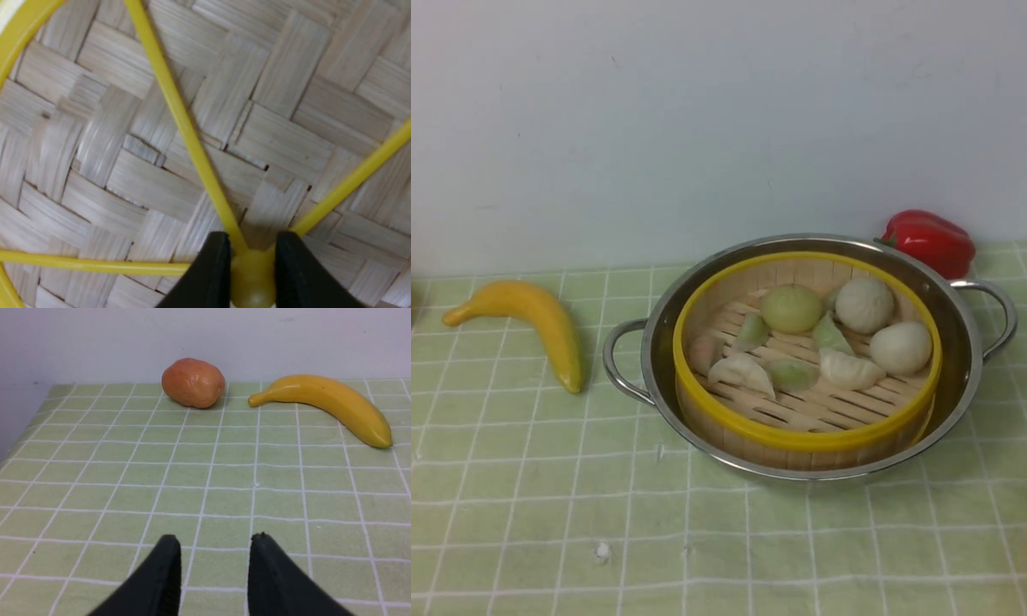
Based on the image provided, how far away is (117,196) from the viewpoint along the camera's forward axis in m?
0.12

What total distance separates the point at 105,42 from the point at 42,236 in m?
0.07

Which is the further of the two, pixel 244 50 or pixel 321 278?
pixel 244 50

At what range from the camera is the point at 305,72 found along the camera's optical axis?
0.11 meters

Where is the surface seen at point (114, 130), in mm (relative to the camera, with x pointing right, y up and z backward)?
(-28, 7, -121)

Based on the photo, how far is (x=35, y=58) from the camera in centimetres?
12.3

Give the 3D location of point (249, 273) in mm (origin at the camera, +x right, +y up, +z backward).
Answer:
(12, -34, -108)

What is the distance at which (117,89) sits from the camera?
12.0 centimetres

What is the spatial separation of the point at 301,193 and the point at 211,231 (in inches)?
1.16

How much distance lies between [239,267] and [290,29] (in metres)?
0.07

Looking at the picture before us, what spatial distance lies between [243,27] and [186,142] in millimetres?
37

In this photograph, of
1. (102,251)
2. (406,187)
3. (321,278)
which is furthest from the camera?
(102,251)

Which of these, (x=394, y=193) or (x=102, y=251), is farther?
(x=102, y=251)

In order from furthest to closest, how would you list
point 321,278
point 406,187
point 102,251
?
1. point 102,251
2. point 406,187
3. point 321,278

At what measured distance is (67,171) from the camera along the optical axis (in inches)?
4.93

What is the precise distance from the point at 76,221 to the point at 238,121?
0.204ft

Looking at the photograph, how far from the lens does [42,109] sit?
125 millimetres

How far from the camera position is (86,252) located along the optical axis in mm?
134

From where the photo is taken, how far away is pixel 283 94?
4.51 inches

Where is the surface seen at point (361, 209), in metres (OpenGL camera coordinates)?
(0.046, -0.016, -0.112)

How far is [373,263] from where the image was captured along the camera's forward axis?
0.11 m

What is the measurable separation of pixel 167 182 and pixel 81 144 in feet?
0.09
